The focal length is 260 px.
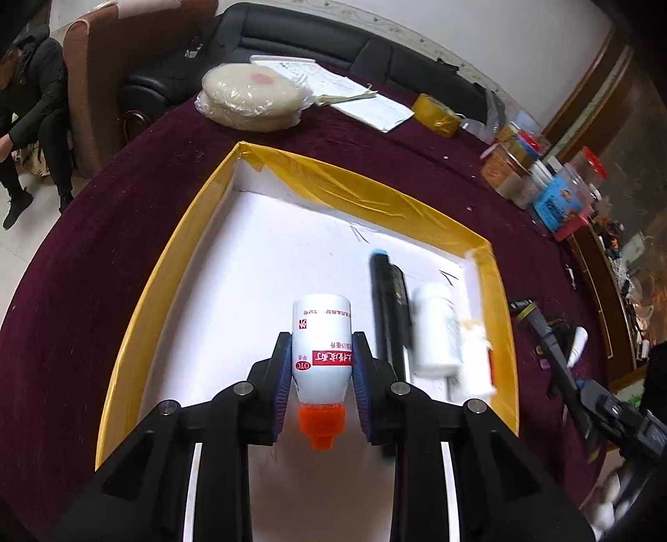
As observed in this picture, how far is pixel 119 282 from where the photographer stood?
12.1cm

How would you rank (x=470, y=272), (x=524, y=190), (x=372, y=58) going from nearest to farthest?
(x=470, y=272) < (x=524, y=190) < (x=372, y=58)

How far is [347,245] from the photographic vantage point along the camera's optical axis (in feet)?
0.622

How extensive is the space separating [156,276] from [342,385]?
3.69 inches

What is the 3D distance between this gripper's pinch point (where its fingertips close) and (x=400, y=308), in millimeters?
64

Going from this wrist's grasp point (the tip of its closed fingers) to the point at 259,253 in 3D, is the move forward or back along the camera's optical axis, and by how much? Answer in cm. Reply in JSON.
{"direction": "forward", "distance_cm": 3.3}

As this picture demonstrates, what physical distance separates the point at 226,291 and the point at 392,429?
4.59 inches

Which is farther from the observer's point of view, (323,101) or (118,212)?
(323,101)

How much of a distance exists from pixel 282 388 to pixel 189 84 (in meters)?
1.266

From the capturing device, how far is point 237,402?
2.75 inches

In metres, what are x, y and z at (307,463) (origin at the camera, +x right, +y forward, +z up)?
(-0.007, 0.110, -0.101)

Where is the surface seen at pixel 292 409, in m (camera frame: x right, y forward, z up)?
(-0.015, 0.123, -0.072)

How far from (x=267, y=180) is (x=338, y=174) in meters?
0.052

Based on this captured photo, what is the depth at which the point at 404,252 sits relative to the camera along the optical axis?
0.674 feet

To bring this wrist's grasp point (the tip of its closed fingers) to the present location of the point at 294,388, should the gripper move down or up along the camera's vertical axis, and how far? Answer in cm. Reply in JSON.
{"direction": "down", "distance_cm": 2.5}

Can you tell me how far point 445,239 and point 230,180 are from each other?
0.593 ft

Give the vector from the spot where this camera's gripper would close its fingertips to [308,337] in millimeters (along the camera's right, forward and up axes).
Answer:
(-5, -25, 8)

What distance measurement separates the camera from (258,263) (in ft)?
0.526

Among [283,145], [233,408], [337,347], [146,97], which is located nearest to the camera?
[233,408]

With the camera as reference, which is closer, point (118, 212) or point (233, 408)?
point (233, 408)

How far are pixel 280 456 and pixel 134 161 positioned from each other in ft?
0.807

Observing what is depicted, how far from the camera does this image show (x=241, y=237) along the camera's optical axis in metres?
0.165

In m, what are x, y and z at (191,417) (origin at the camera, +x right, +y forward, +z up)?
(-0.042, 0.067, -0.047)

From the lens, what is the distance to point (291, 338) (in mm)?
114

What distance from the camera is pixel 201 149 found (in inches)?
7.73

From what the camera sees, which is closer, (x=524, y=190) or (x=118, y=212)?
(x=118, y=212)

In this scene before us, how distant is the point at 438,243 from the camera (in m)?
0.210
